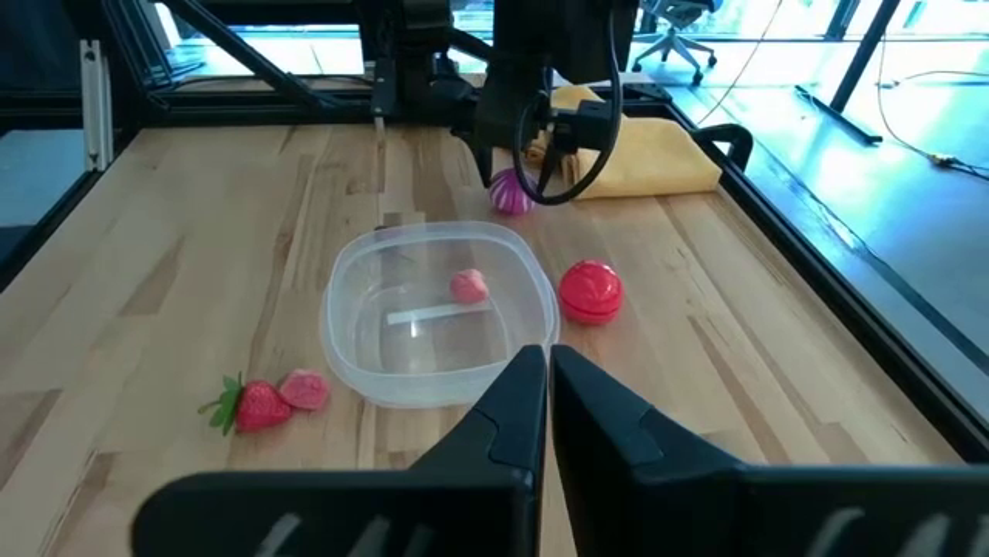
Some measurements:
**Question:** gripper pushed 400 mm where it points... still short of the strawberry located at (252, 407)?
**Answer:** No.

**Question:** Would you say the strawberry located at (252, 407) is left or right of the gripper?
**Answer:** The answer is left.

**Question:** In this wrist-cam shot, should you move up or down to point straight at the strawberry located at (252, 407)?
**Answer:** Should be down.

